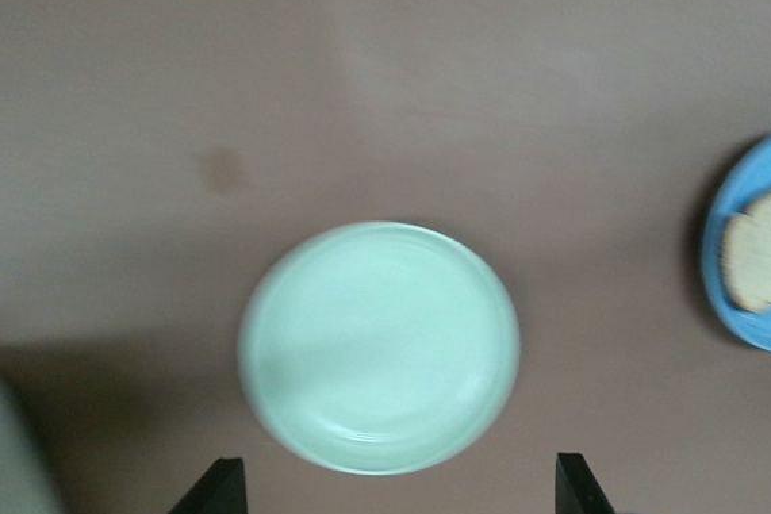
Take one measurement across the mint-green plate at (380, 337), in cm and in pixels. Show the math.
Actual size ≈ 20.0 cm
Edge pixels: (379, 222), (379, 474)
Size in pixels = 474 - 222 = 252 px
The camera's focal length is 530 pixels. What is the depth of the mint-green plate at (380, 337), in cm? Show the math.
Distance = focal length * actual size / size in pixels = 530 * 20.0 / 252 = 42.1 cm
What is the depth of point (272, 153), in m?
0.373
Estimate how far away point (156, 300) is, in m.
0.379
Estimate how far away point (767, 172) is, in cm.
43.6
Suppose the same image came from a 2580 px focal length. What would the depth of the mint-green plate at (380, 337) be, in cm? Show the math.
Distance = focal length * actual size / size in pixels = 2580 * 20.0 / 252 = 204.8 cm
